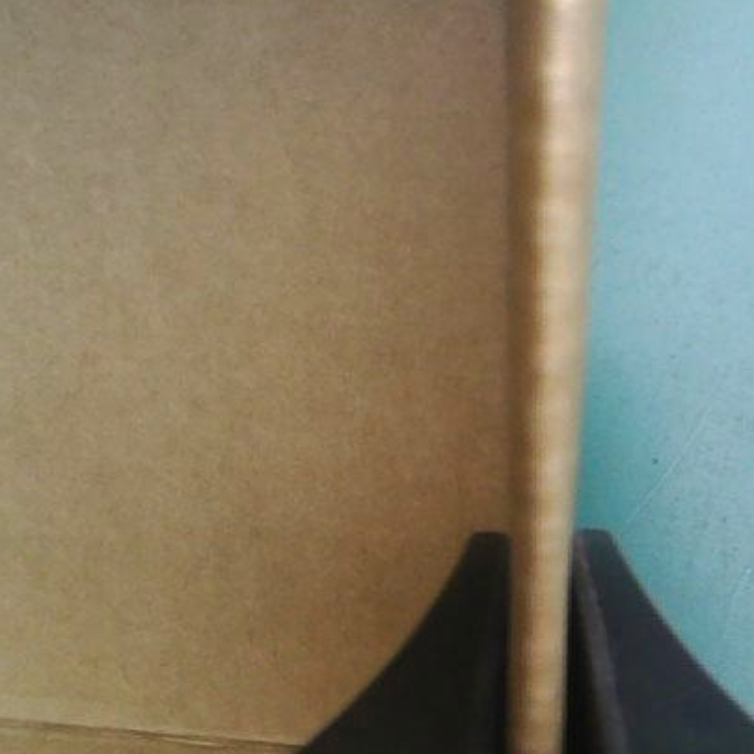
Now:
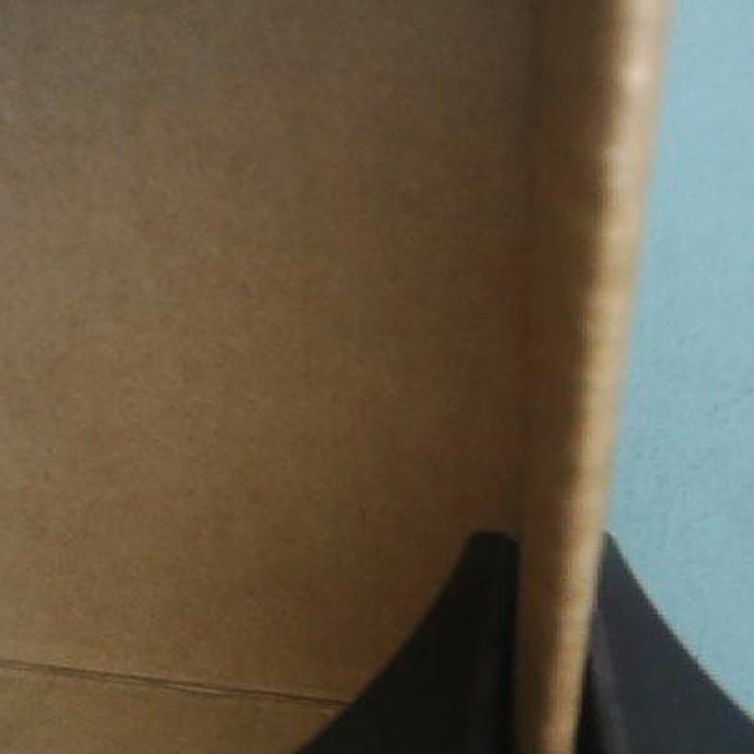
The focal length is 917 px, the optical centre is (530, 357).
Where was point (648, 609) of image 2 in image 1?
on the gripper
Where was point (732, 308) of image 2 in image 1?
out of view
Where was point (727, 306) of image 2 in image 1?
out of view
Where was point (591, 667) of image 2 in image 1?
on the gripper
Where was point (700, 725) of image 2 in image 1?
on the gripper
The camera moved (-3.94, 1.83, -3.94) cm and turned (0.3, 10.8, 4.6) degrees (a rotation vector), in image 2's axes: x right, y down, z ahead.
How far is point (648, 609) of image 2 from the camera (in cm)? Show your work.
Match in image 1: it moves with the camera, so can't triangulate
Estimated depth ≈ 9.7 cm
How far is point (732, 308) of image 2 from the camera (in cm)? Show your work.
Match in image 1: out of view, so can't triangulate
Estimated depth ≈ 38.6 cm
